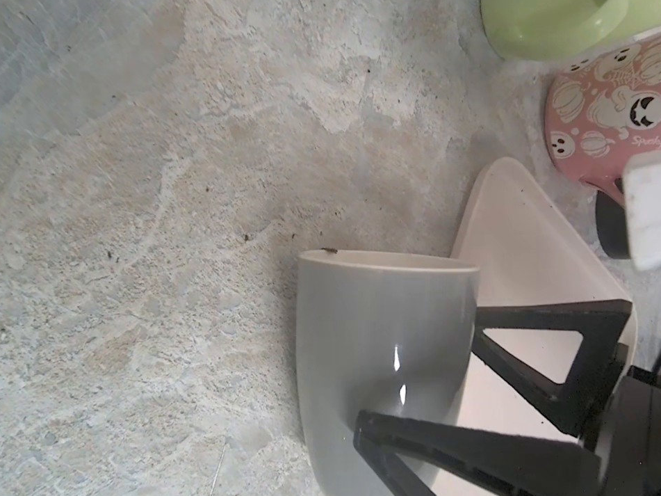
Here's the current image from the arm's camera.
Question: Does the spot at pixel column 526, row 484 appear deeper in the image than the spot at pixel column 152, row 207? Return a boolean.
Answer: False

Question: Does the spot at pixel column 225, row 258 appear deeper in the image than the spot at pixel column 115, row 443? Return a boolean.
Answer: True

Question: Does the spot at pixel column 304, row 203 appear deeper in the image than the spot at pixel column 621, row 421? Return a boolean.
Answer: True

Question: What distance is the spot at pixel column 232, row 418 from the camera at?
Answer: Roughly 211 mm.

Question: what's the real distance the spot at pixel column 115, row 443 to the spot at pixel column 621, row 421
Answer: It's about 183 mm.

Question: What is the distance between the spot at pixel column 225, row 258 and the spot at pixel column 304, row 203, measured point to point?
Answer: I'd say 50 mm.

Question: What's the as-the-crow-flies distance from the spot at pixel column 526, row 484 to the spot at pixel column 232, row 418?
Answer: Around 134 mm.

